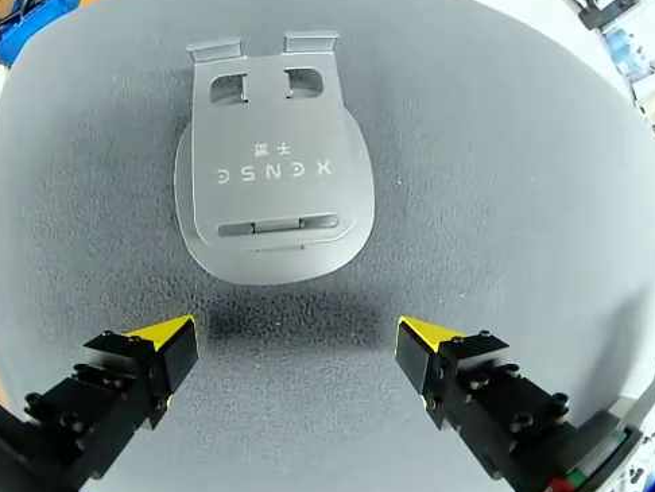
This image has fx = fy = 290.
- From where the camera sits, does pixel (x=411, y=148) lie nearer than pixel (x=329, y=167)? Answer yes or no.
- no
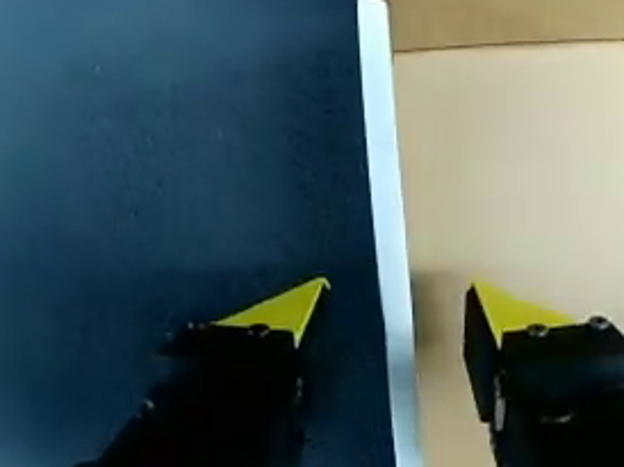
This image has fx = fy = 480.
- From where the camera sits, does pixel (x=597, y=210) lie nearer than pixel (x=128, y=112)? Answer yes or no.
- yes
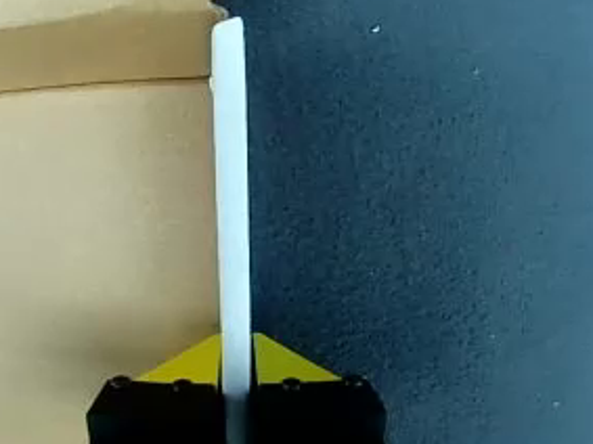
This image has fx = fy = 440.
- From where the camera sits, does pixel (x=455, y=350) lie nearer than the box floor at (x=13, y=262)? Answer yes or no.
- no
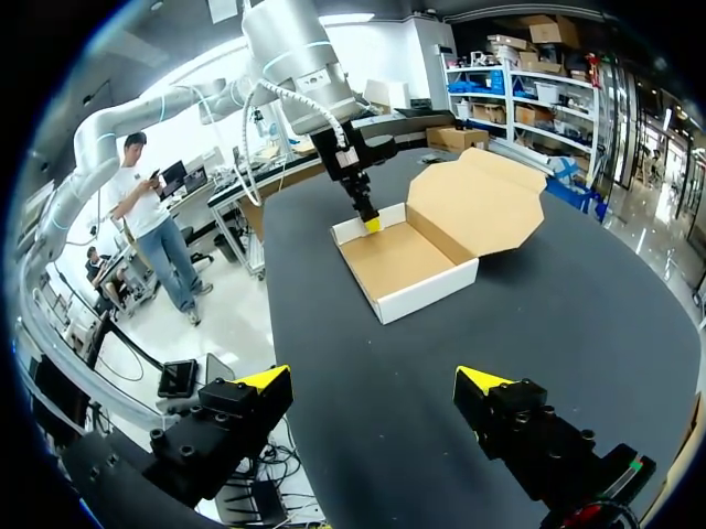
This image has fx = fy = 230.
- From where the camera sits, does pixel (x=247, y=238) lie nearer than the brown cardboard box at (x=398, y=258)? Answer yes or no.
- no
